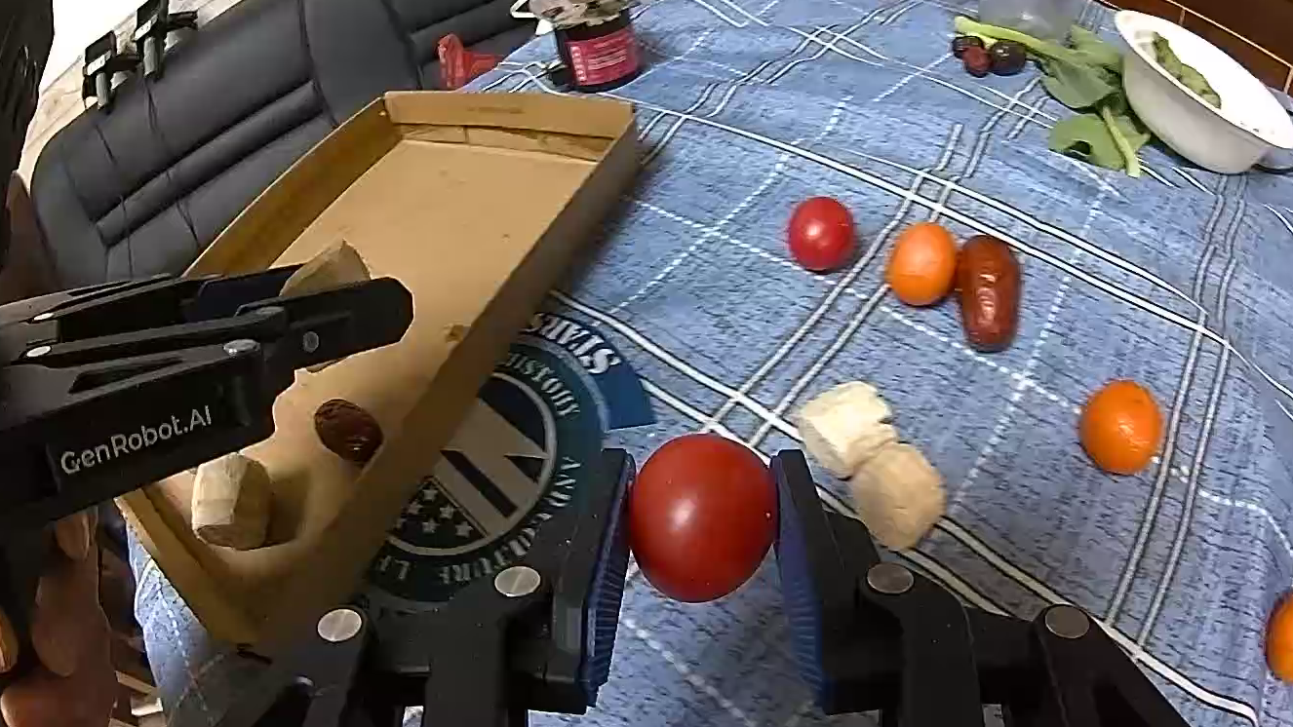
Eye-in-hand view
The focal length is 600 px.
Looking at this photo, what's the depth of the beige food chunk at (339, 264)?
150mm
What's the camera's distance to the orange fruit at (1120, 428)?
162mm
